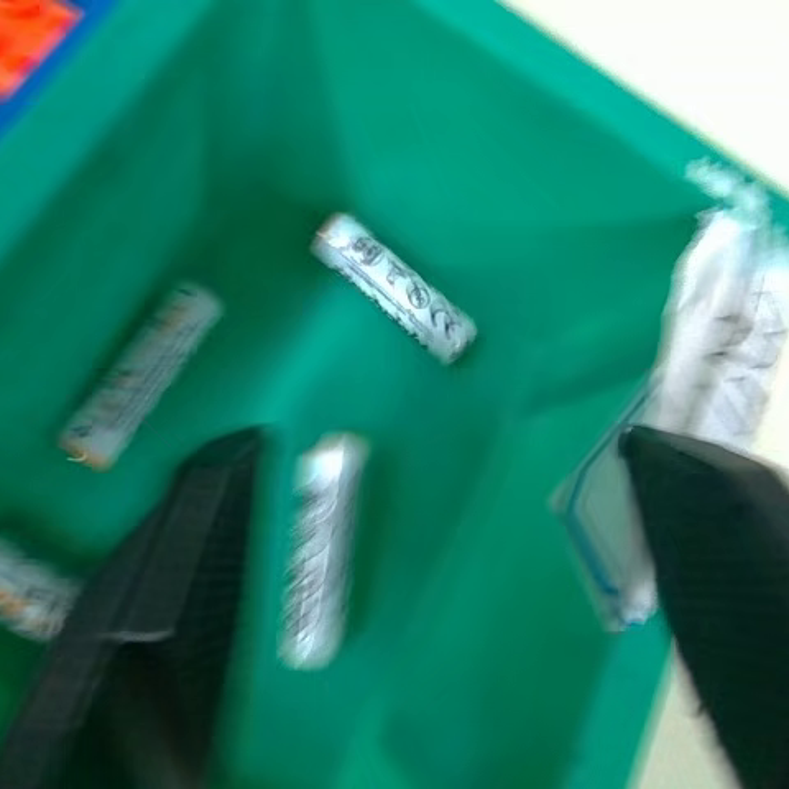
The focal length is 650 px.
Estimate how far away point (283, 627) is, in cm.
16.8
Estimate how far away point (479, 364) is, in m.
0.201
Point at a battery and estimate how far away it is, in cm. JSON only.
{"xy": [342, 245], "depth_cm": 18.4}
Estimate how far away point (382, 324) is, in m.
0.196
